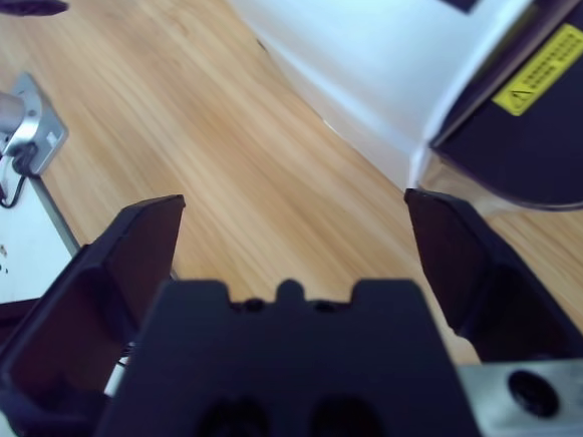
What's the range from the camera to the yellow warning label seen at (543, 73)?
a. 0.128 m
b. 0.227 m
a.
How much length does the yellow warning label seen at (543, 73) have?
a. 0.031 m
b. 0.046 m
b.
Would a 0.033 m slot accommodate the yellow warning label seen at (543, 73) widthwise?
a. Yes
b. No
a.
